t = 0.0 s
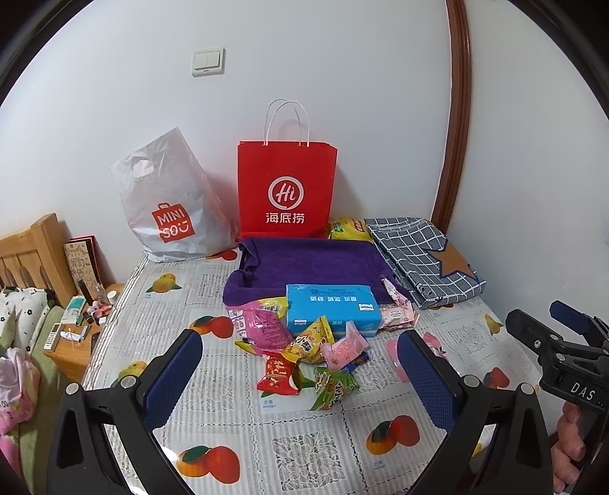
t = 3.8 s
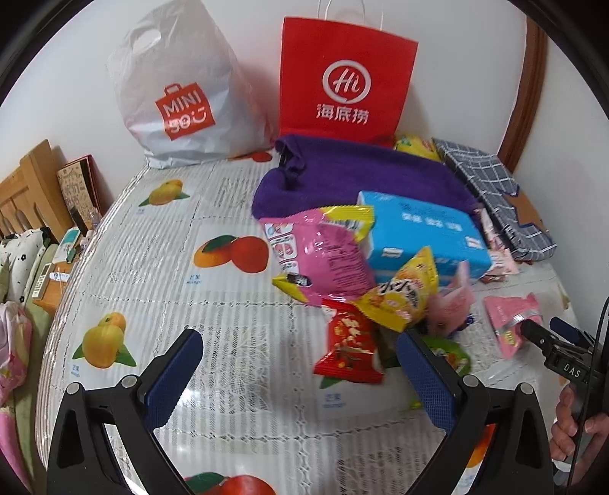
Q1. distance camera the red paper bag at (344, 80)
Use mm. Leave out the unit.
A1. 304

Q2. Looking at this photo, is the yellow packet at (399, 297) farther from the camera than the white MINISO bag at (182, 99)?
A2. no

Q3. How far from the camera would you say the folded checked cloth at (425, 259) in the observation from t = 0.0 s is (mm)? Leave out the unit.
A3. 587

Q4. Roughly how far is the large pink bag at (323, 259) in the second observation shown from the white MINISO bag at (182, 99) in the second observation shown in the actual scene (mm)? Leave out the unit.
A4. 344

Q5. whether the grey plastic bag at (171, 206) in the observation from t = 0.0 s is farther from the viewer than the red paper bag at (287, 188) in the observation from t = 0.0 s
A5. no

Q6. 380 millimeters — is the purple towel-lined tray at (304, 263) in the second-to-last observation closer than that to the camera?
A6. no

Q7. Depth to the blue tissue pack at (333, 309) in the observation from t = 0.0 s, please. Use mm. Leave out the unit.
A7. 365

